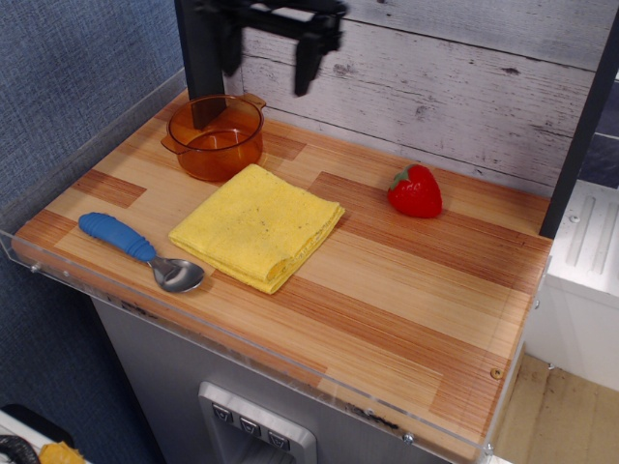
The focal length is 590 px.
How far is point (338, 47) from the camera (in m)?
0.381
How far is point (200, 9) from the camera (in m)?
0.396
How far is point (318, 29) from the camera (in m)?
0.374
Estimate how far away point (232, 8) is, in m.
0.389
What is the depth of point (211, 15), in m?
0.386
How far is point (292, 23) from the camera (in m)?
0.383
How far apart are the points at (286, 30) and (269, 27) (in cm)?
1.2
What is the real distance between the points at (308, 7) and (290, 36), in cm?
2.8
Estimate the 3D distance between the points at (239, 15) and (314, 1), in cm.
5.4
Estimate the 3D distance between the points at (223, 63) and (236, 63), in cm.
1.4
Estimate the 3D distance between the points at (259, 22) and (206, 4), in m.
0.038
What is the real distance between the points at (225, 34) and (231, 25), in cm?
0.8
